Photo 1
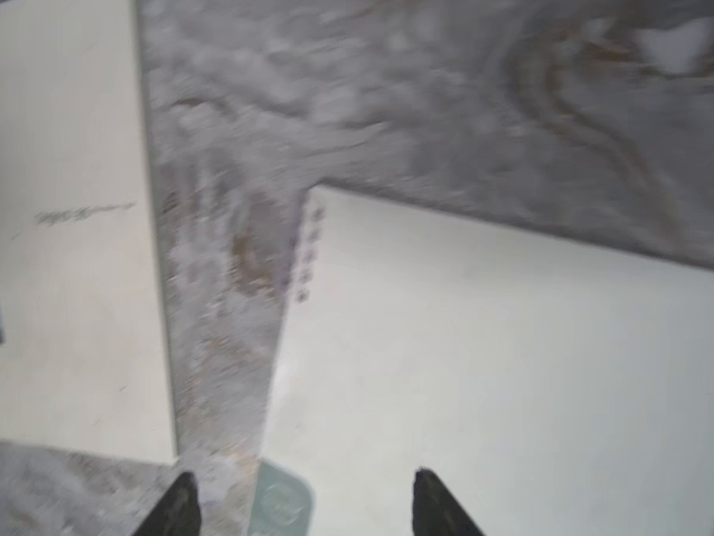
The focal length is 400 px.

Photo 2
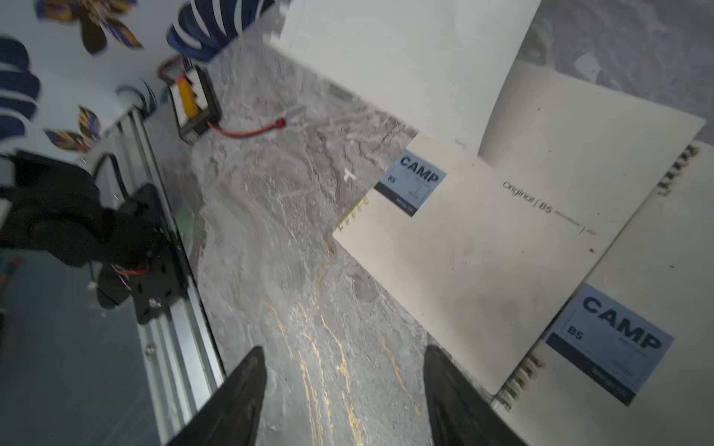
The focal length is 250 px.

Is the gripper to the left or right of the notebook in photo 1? Left
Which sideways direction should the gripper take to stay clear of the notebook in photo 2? Left
